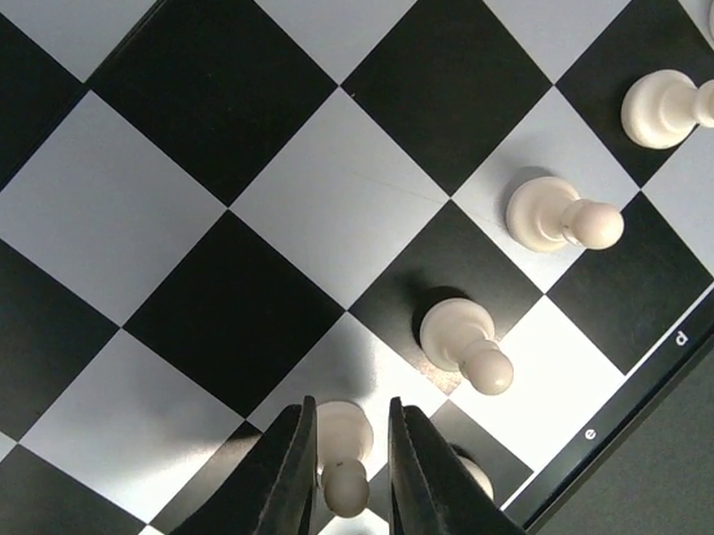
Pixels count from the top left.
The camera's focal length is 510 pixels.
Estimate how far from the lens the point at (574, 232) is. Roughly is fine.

Around 9 centimeters

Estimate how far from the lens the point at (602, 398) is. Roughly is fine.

Around 12 centimeters

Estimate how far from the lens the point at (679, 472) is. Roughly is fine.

Around 15 centimeters

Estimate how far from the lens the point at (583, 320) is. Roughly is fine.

Around 12 centimeters

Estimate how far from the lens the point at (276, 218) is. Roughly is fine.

Around 10 centimeters

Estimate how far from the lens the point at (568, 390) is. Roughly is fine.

Around 12 centimeters

